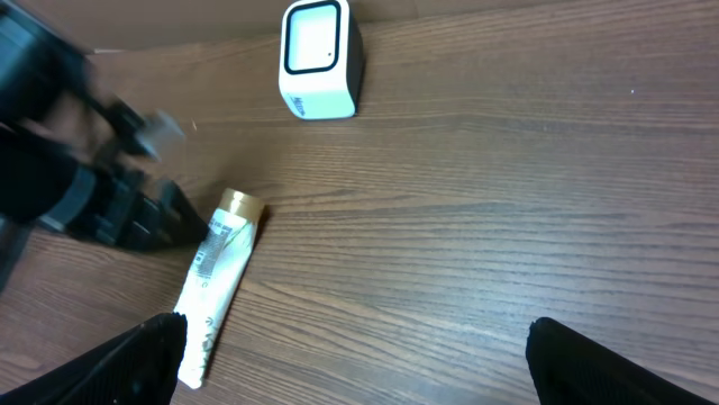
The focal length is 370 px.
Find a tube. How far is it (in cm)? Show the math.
Pixel: (226, 248)
Edges: (186, 279), (233, 296)
Size in the image = sqrt((233 - 186)^2 + (296 - 279)^2) = 50 px
Physical size: about 5.6 cm
Depth = focal length * physical size / size in the image = 370 * 5.6 / 50 = 41.4 cm
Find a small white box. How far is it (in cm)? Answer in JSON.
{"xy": [320, 50], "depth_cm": 42.2}
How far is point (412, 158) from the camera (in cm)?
41.0
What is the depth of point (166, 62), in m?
0.653
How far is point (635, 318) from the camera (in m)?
0.288
